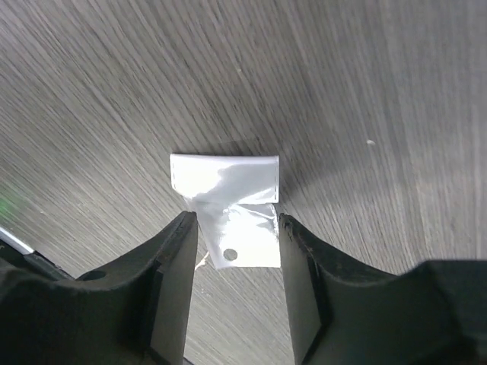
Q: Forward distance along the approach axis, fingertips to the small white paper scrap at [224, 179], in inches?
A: 0.6 in along the approach axis.
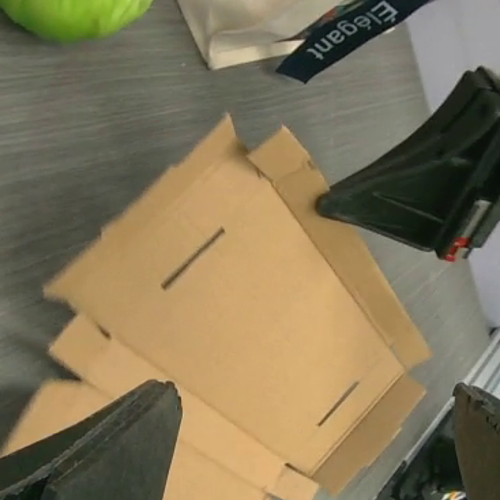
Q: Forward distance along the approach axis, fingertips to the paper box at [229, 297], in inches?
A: 5.8 in along the approach axis.
